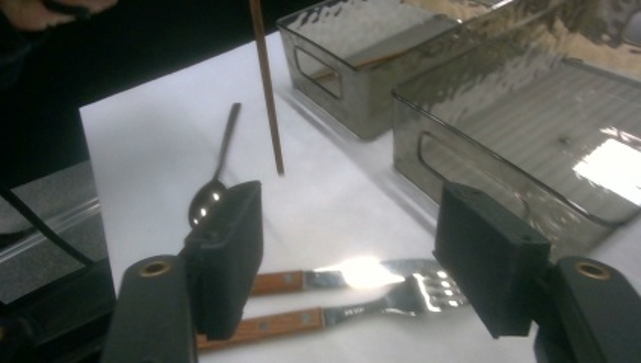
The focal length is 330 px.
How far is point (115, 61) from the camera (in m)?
0.976
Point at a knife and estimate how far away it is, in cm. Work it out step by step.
Location: (366, 273)
Edges: (344, 262), (346, 286)
Size in the image = √((346 - 344)² + (286 - 262)²) = 24 px
Real size ≈ 1.7 cm
Distance = focal length · real size / size in the image = 330 · 1.7 / 24 = 23.4 cm
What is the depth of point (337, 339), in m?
0.201
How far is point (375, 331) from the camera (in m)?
0.201
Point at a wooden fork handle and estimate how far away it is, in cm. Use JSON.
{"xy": [260, 328], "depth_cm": 20.2}
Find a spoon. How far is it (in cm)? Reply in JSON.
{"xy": [215, 188], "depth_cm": 29.4}
